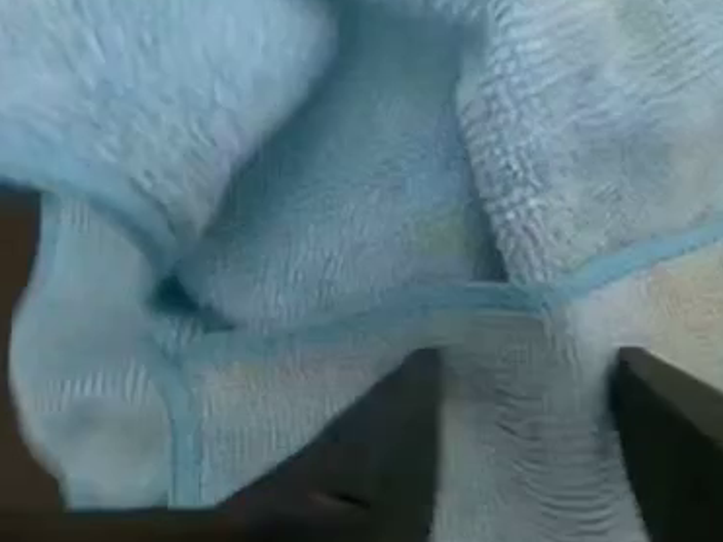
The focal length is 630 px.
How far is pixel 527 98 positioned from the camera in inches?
3.79

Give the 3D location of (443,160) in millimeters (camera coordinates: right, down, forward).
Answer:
(14, -19, 106)

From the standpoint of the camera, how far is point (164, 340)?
0.126 m

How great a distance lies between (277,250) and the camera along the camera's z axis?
0.118 metres

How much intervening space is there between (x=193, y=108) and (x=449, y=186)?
42mm

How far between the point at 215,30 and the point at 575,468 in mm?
91

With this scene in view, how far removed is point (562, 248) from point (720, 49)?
0.048 meters

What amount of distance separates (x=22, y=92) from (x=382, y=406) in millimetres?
74

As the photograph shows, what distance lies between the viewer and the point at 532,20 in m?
0.096

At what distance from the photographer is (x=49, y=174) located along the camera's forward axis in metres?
0.108

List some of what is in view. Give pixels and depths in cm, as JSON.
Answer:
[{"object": "blue towel", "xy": [521, 371], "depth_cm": 10.1}]

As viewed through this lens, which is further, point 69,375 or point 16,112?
point 69,375

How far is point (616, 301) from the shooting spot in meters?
0.100

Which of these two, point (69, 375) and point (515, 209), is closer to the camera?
point (515, 209)

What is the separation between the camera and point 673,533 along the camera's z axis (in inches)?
3.02

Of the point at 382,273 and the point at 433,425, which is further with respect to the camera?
the point at 382,273

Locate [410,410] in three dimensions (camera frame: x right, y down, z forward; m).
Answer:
(0.006, 0.018, 0.080)

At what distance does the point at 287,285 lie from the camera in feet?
0.385
